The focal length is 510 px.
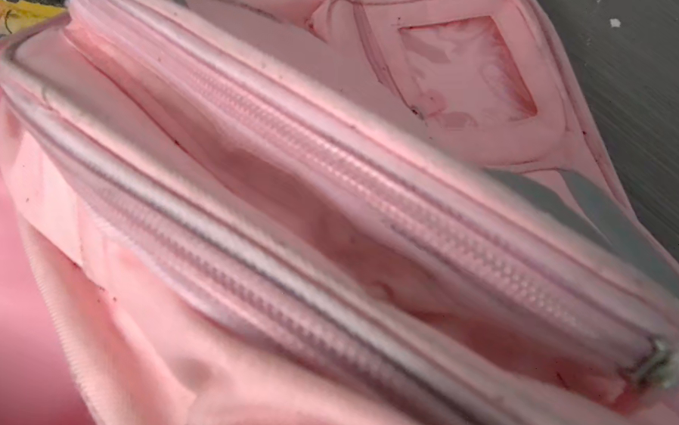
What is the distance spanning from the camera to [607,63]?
1.403 ft

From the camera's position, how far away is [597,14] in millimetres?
435

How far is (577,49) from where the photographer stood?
427mm

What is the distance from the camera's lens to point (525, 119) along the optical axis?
1.265ft

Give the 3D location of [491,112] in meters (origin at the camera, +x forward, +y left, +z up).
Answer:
(0.384, -0.100, 0.067)

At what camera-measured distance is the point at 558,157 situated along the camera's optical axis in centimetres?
38.4

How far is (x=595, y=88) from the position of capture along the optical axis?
0.423 meters

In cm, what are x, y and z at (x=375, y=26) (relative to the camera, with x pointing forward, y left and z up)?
(36.1, -2.2, 12.3)

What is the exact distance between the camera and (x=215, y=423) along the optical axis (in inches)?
3.58

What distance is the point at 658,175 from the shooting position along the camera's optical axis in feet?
1.366

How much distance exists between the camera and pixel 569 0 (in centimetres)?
43.5
